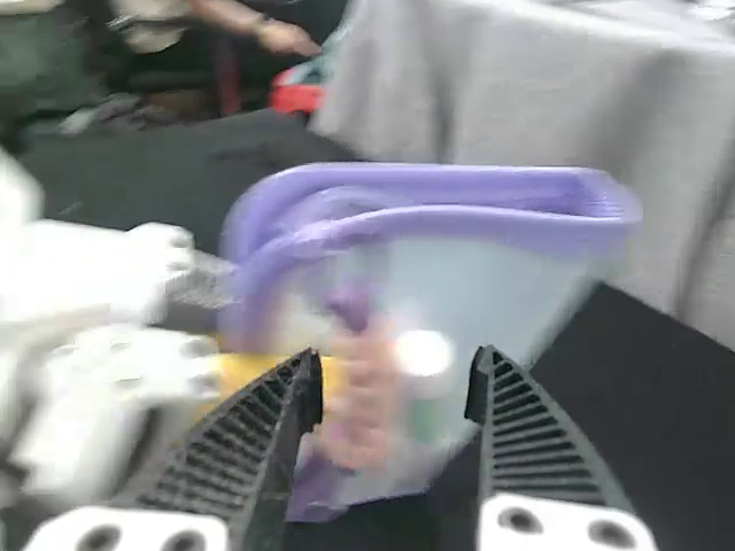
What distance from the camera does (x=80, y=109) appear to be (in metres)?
2.185

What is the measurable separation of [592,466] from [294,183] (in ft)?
0.329

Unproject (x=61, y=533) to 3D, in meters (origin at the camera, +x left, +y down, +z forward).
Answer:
(0.039, 0.034, 0.068)

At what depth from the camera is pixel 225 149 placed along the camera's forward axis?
1.912ft

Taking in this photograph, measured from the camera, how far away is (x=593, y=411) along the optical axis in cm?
34.3

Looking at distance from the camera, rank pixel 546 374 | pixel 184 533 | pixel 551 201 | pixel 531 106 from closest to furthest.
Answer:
pixel 184 533, pixel 551 201, pixel 546 374, pixel 531 106

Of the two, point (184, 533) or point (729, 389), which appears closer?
point (184, 533)

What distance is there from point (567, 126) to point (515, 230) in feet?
1.353

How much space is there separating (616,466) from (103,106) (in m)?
2.477

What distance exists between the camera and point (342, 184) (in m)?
0.150

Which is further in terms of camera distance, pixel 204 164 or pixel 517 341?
pixel 204 164

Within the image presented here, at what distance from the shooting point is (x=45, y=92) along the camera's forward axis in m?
2.104

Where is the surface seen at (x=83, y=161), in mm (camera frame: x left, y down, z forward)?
(288, -112, 542)

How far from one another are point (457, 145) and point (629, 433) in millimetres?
380

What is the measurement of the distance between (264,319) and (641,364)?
325 mm

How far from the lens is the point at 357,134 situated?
0.696 m

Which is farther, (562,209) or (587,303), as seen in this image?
(587,303)

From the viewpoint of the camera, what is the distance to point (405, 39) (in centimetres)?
60.3

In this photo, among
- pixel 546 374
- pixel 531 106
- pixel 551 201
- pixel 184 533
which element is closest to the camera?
pixel 184 533

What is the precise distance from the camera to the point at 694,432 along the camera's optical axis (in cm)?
33.6

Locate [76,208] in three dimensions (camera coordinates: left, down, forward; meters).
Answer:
(0.260, -0.056, 0.478)

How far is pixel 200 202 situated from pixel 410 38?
1.017 ft

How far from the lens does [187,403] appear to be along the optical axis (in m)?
0.131
